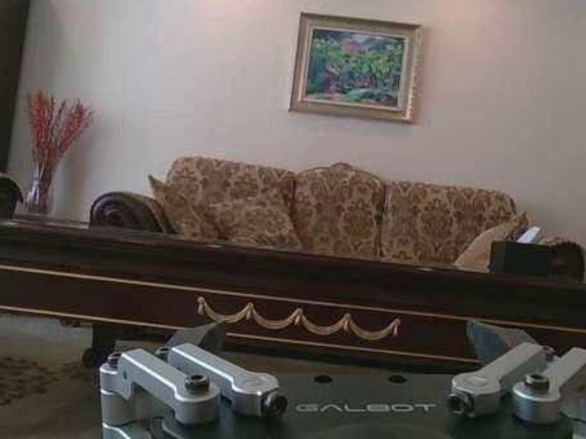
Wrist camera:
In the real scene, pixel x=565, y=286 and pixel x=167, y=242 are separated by 84.2 cm, point to point.
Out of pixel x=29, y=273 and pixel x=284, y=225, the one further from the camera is pixel x=284, y=225.
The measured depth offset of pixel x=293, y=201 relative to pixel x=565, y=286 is 189.4 cm.
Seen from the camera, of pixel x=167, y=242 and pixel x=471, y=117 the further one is pixel x=471, y=117.
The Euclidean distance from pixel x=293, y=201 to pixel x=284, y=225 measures 23.5 cm.
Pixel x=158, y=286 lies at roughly 113.8 cm from the camera.
